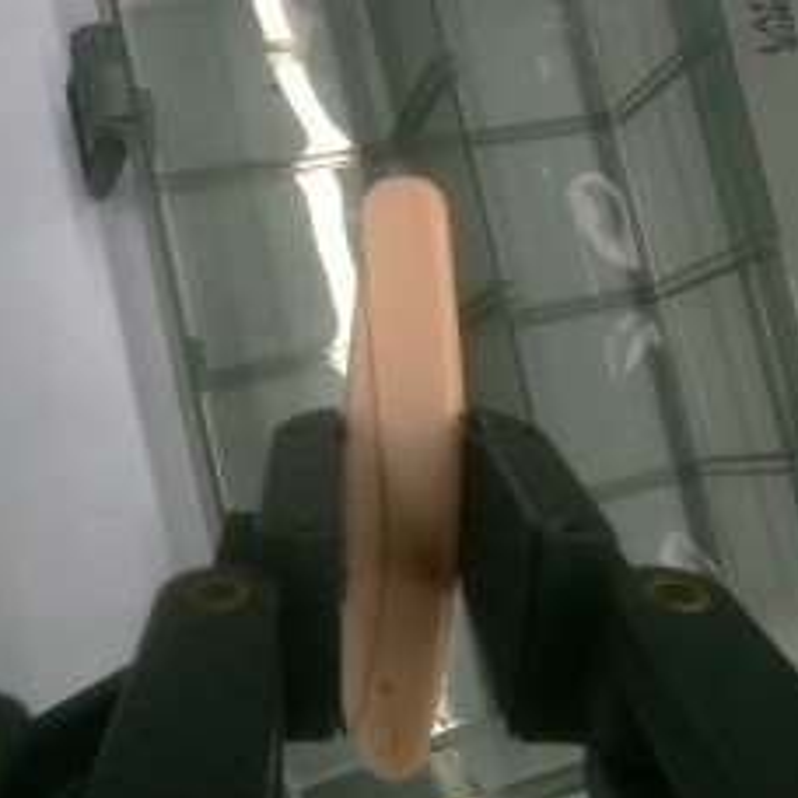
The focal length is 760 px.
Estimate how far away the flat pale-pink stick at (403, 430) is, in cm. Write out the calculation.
Actual size ≈ 7.1 cm
Opposite edges: (398, 778), (408, 176)
Apparent size = √((408 − 398)² + (778 − 176)²) = 602 px
Depth = focal length × actual size ÷ apparent size = 760 × 7.1 ÷ 602 = 9.0 cm
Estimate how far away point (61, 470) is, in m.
0.172
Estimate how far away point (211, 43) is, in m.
0.184
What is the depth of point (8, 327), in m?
0.173
